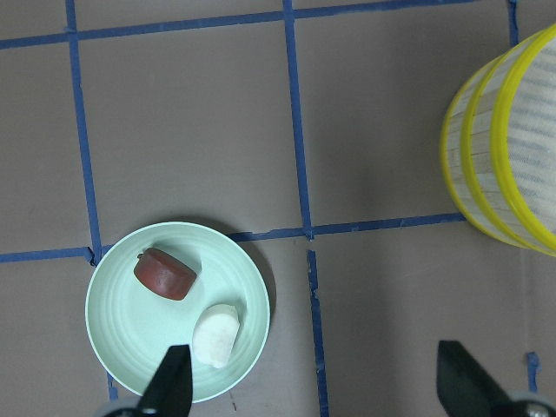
Please work out how wide the white bun seen at (215, 334) is.
1. 24 mm
2. 80 mm
3. 146 mm
4. 44 mm

4

How wide does the brown bun seen at (163, 274) measure?
1. 126 mm
2. 39 mm
3. 226 mm
4. 71 mm

2

How long would the white bun seen at (215, 334) be if I held it up to a ruler?
1. 15 mm
2. 64 mm
3. 24 mm
4. 39 mm

2

Judging from the image, how far is the brown bun seen at (163, 274) from the white bun seen at (215, 334)?
1. 315 mm
2. 83 mm
3. 161 mm

2

What is the longest dimension of the brown bun seen at (163, 274)?
1. 101 mm
2. 164 mm
3. 38 mm
4. 62 mm

4

the depth at the white bun seen at (215, 334)?
1. 420 mm
2. 729 mm

1

